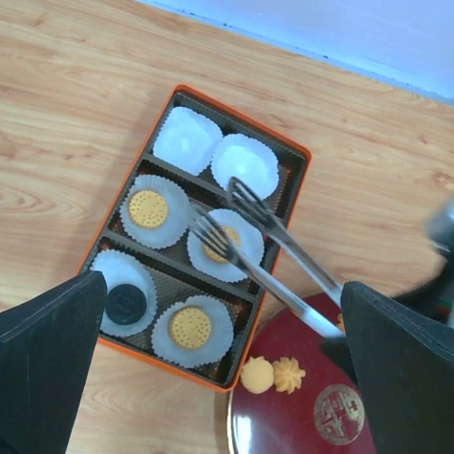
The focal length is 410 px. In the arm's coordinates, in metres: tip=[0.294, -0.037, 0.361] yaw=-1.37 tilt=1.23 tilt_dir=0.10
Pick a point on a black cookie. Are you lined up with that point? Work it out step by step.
Black cookie: at (124, 298)
Spot straight below the gripper: (139, 347)
Gap right in the picture ≈ -0.022 m
Gap up in the picture ≈ 0.052 m
Picture right, in the arm's axes = (cos(yaw), sin(yaw)) = (cos(-1.37), sin(-1.37)) = (0.199, -0.980)
Picture up, in the arm's axes = (-sin(yaw), cos(yaw)) = (0.980, 0.199)
Move = gap right × picture right + gap up × picture up = -0.022 × (0.199, -0.980) + 0.052 × (0.980, 0.199) = (0.047, 0.032) m
Target = tip + move = (0.294, -0.037) + (0.047, 0.032) = (0.341, -0.005) m
Distance to move = √(0.047² + 0.032²) = 0.057 m
Lined up (within 0.02 m)? 0.057 ≥ 0.02, so no
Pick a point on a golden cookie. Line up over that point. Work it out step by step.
Golden cookie: at (189, 325)
Spot straight below the gripper: (139, 347)
Gap right in the picture ≈ 0.054 m
Gap up in the picture ≈ 0.027 m
Picture right, in the arm's axes = (cos(yaw), sin(yaw)) = (cos(-1.37), sin(-1.37)) = (0.199, -0.980)
Picture up, in the arm's axes = (-sin(yaw), cos(yaw)) = (0.980, 0.199)
Move = gap right × picture right + gap up × picture up = 0.054 × (0.199, -0.980) + 0.027 × (0.980, 0.199) = (0.037, -0.048) m
Target = tip + move = (0.294, -0.037) + (0.037, -0.048) = (0.331, -0.085) m
Distance to move = √(0.037² + (-0.048)²) = 0.061 m
Lined up to begin with (within 0.02 m)? 0.061 ≥ 0.02, so no
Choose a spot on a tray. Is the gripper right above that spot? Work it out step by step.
Tray: at (181, 282)
Spot straight below the gripper: (139, 347)
Gap right in the picture ≈ 0.042 m
Gap up in the picture ≈ 0.077 m
Picture right, in the arm's axes = (cos(yaw), sin(yaw)) = (cos(-1.37), sin(-1.37)) = (0.199, -0.980)
Picture up, in the arm's axes = (-sin(yaw), cos(yaw)) = (0.980, 0.199)
Move = gap right × picture right + gap up × picture up = 0.042 × (0.199, -0.980) + 0.077 × (0.980, 0.199) = (0.084, -0.026) m
Target = tip + move = (0.294, -0.037) + (0.084, -0.026) = (0.378, -0.063) m
Distance to move = √(0.084² + (-0.026)²) = 0.088 m
Lined up (within 0.02 m)? 0.088 ≥ 0.02, so no
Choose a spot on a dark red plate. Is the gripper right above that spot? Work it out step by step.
Dark red plate: at (307, 422)
Spot straight below the gripper: (139, 347)
Gap right in the picture ≈ 0.206 m
Gap up in the picture ≈ -0.080 m
Picture right, in the arm's axes = (cos(yaw), sin(yaw)) = (cos(-1.37), sin(-1.37)) = (0.199, -0.980)
Picture up, in the arm's axes = (-sin(yaw), cos(yaw)) = (0.980, 0.199)
Move = gap right × picture right + gap up × picture up = 0.206 × (0.199, -0.980) + (-0.080) × (0.980, 0.199) = (-0.037, -0.218) m
Target = tip + move = (0.294, -0.037) + (-0.037, -0.218) = (0.257, -0.255) m
Distance to move = √((-0.037)² + (-0.218)²) = 0.221 m
Lined up (within 0.02 m)? 0.221 ≥ 0.02, so no
